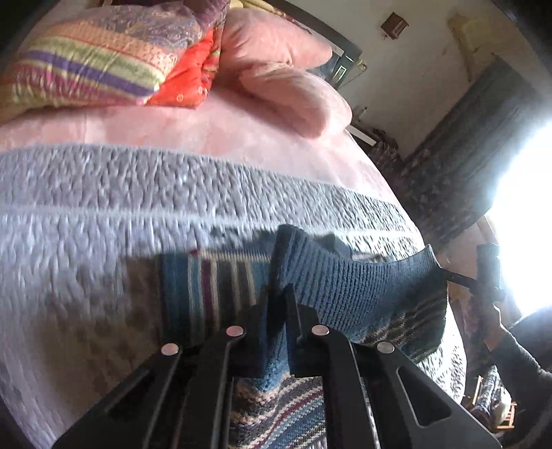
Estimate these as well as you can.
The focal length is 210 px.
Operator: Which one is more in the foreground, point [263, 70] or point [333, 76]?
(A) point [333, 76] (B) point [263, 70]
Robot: B
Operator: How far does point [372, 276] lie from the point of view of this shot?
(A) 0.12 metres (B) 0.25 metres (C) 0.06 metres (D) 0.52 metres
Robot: B
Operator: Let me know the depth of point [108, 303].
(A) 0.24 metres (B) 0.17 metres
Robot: B
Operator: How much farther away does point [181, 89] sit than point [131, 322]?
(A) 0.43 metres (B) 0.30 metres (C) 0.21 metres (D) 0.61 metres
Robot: C
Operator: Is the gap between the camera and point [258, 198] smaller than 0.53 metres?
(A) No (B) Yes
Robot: B
